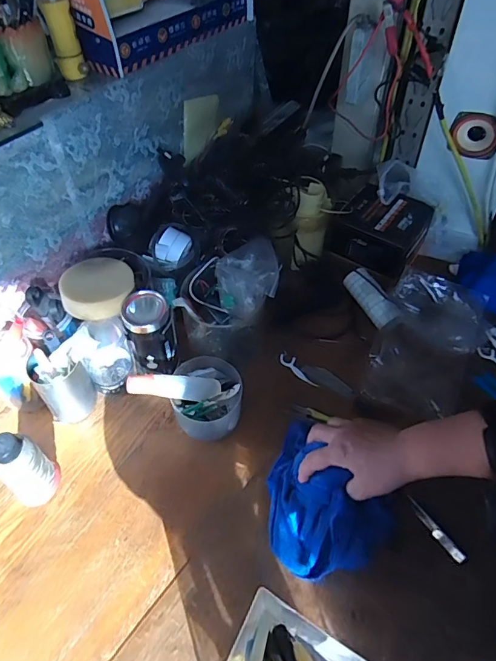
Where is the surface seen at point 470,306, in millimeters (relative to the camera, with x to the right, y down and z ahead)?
(325, -42, 668)

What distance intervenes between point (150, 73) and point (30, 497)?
60.6cm

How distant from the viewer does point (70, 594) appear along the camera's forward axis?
0.515 meters

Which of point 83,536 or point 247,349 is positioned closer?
point 83,536

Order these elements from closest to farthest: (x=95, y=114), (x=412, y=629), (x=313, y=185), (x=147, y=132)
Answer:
(x=412, y=629) → (x=95, y=114) → (x=147, y=132) → (x=313, y=185)

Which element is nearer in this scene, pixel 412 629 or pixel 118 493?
pixel 412 629

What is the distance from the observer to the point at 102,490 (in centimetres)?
57.7

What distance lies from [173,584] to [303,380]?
0.981ft

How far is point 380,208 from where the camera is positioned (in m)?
0.766

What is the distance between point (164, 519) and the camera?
1.837 feet

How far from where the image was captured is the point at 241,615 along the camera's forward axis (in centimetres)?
50.6

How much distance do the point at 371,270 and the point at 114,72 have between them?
1.750ft

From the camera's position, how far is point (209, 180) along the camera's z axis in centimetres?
68.2

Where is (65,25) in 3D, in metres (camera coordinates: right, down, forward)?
(-0.251, -0.418, 0.521)

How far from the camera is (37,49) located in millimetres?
489

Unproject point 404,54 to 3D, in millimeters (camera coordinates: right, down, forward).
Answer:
(248, -439, 649)

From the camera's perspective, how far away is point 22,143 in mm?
489

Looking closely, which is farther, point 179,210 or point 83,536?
point 179,210

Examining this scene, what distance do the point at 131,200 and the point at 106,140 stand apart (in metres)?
0.115

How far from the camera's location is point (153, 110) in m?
0.633

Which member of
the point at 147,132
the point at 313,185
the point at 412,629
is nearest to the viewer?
the point at 412,629

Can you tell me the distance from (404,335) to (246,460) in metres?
0.305

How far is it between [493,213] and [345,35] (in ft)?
1.263
